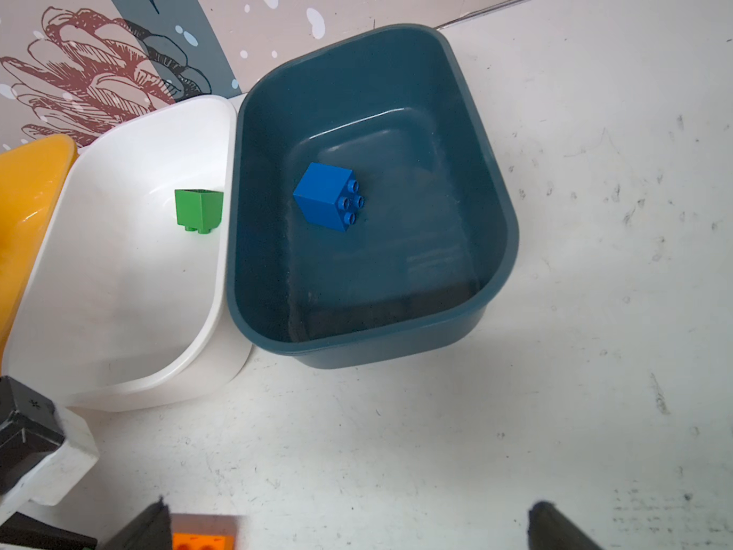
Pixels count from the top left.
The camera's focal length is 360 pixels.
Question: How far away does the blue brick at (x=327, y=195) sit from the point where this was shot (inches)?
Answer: 10.4 inches

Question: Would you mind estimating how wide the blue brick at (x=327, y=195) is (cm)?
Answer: 5.3 centimetres

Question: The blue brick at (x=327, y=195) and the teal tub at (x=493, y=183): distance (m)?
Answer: 0.120 metres

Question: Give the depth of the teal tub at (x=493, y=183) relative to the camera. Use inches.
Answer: 7.6 inches

